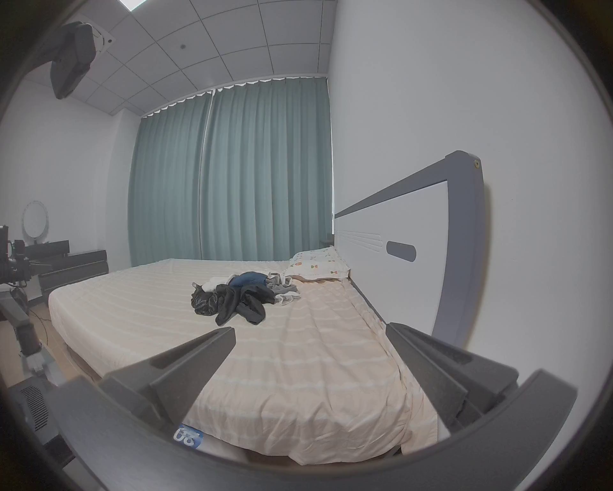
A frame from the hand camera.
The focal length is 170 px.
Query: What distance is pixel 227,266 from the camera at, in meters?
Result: 1.40 meters
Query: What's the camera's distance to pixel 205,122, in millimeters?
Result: 1787 millimeters
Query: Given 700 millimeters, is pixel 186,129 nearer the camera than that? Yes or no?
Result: No
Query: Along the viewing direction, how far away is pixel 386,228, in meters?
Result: 0.49 meters
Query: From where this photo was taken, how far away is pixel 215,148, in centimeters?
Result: 184 centimeters
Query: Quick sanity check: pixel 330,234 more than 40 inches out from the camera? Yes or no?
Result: Yes
